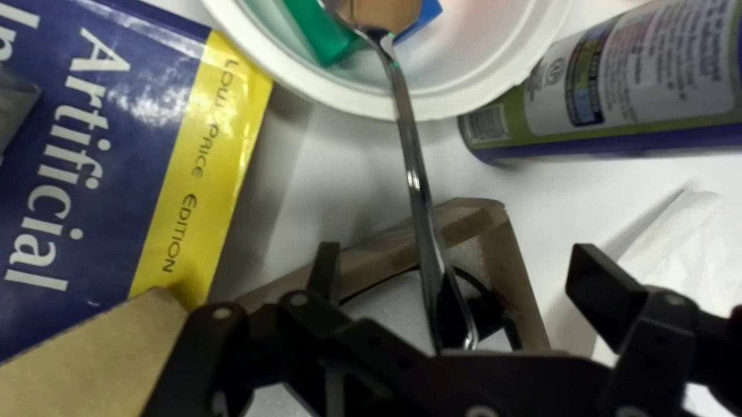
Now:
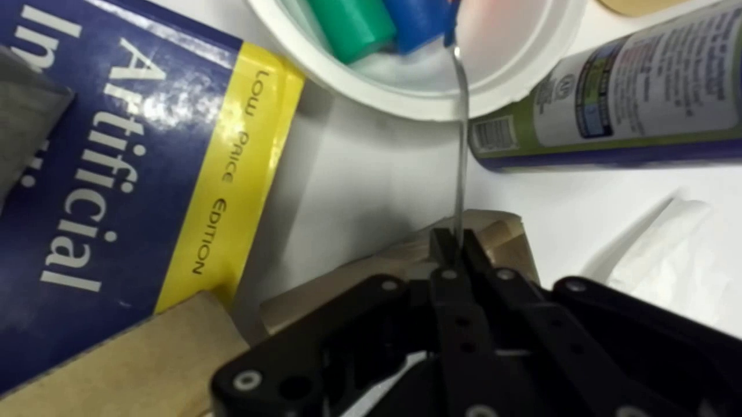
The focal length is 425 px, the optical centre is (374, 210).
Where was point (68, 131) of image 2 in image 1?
[29, 126]
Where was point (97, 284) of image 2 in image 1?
[64, 282]
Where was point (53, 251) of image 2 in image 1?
[17, 250]
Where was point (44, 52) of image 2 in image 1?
[2, 44]
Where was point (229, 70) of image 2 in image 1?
[196, 60]
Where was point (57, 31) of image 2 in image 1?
[15, 22]
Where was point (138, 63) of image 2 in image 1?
[100, 54]
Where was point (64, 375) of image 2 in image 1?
[12, 378]
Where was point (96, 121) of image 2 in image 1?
[58, 116]
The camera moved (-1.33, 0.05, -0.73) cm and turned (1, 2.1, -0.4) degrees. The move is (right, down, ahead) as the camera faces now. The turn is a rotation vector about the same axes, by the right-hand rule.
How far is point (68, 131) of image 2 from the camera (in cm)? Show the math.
Same point in image 1: (29, 126)
Lens distortion: small
With the camera's turn undone = (29, 126) rotated by (-1, -2.1, 0.4) degrees = (4, 129)
Shift in x = 4 - 68 = -64 px
Pixels from centre = 4 - 374 = -370 px
Depth = (focal length × move right - pixels from centre × move ahead) / shift = (425 × (-1.33) - (-370) × (-0.73)) / (-64) = (-565.25 - 270.1) / (-64) = -835.35 / (-64) = 13.1 cm
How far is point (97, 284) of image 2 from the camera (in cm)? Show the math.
Same point in image 1: (64, 282)
Lens distortion: small
With the camera's turn undone = (64, 282) rotated by (-1, -2.1, 0.4) degrees = (38, 290)
Shift in x = 38 - 97 = -59 px
Pixels from centre = 38 - 374 = -336 px
Depth = (focal length × move right - pixels from centre × move ahead) / shift = (425 × (-1.33) - (-336) × (-0.73)) / (-59) = (-565.25 - 245.28) / (-59) = -810.53 / (-59) = 13.7 cm
